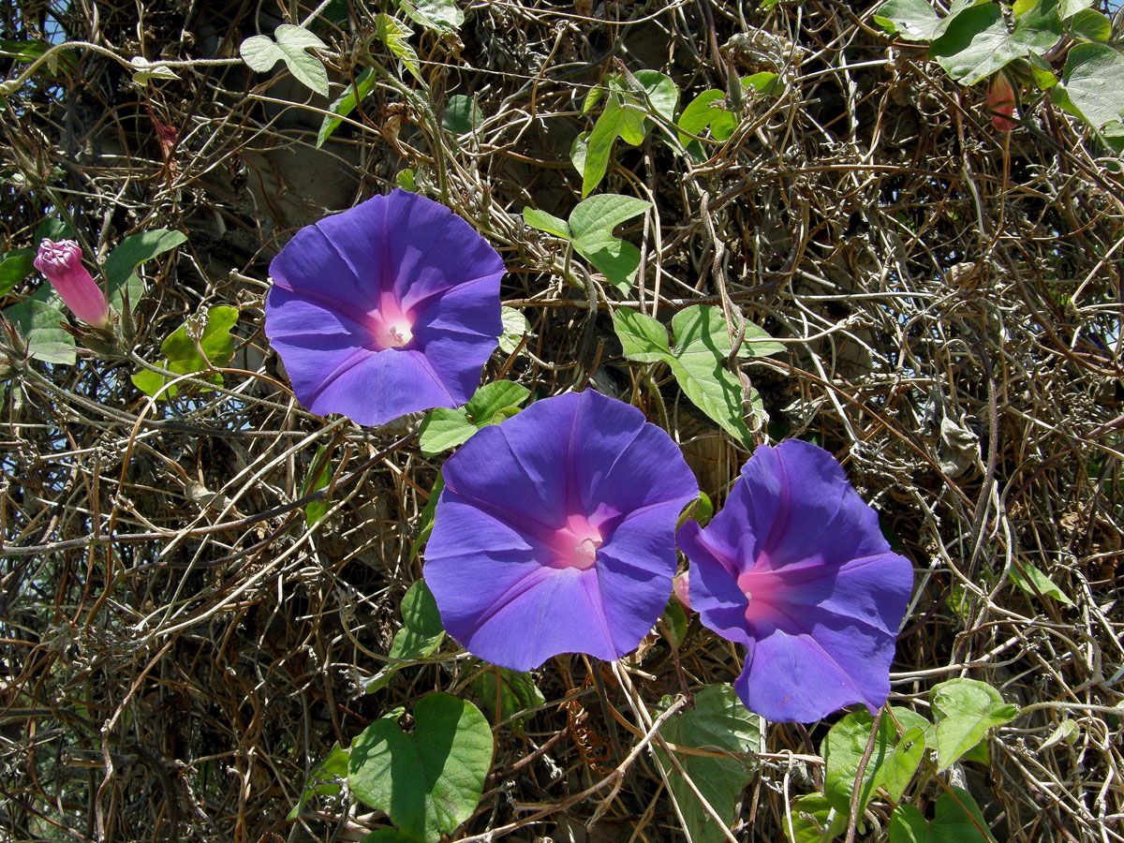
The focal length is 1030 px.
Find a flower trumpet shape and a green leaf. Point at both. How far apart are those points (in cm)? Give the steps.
Flower trumpet shape: at (800, 585), depth ≈ 28.8 cm
Green leaf: at (693, 359), depth ≈ 32.6 cm
Offset in the image plane ≈ 7.0 cm
Depth offset = 32.6 − 28.8 = 3.8 cm
Straight-line distance = √(offset in the image plane² + depth offset²) = √(7.0² + 3.8²) = 8.0 cm
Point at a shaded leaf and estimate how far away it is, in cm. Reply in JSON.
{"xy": [880, 761], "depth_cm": 29.5}
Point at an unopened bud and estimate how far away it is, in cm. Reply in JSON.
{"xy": [73, 281], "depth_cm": 33.0}
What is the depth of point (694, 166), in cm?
38.0
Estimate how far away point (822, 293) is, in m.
0.405
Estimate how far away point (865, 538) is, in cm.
28.3
